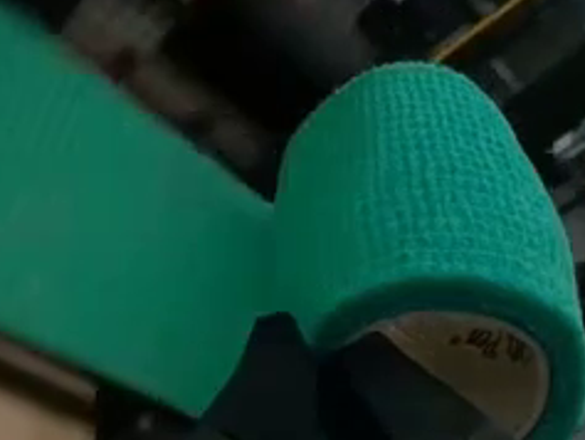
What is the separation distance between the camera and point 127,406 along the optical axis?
2.694 feet

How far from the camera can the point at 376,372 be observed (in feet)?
0.280

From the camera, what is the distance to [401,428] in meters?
0.072

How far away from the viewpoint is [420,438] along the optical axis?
0.070m

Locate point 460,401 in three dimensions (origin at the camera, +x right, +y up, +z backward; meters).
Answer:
(0.016, -0.017, -0.078)

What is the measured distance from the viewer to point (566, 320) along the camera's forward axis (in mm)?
101

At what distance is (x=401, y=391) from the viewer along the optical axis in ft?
0.263

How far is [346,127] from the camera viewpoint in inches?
5.10

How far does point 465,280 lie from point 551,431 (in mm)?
29

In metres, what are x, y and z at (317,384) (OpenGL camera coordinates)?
(0.003, -0.018, -0.088)

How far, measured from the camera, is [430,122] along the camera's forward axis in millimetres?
124

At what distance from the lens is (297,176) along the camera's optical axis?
129mm

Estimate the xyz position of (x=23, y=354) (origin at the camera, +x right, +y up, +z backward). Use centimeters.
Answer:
(-27.4, -13.6, -79.4)
